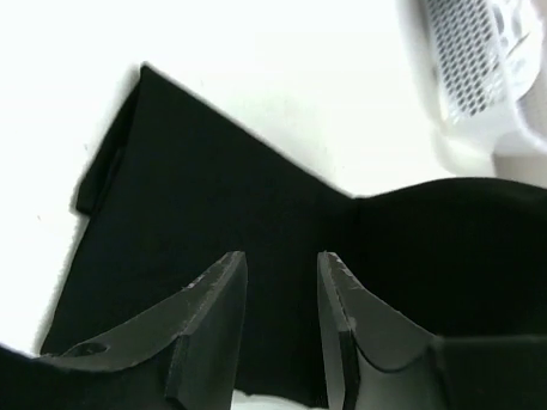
Could you estimate how far the shirt near <231, 216> is from the camera in cm? Roughly is fine. 33
Let me know whether the point at <204, 146> is farther from the camera than 20 cm. Yes or no? Yes.
Would the point at <411, 389> be farther from the viewpoint than the point at <496, 238>? Yes or no? No.
I'd like to know the distance between the shirt near <231, 216> and the point at <350, 250>. (in cm) Roughly is fine. 12
Is the point at <350, 250> more remote from the camera than the point at <470, 175>? Yes or no? No.
camera distance: the point at <195, 227> less than the point at <235, 111>? Yes or no? Yes.
Estimate the distance that separates the point at <195, 227> and the point at <470, 175>. (in cm) Roughly is fine. 49
How far are the point at <411, 389> and the point at <496, 238> from each other in cm? Roughly is fine. 27
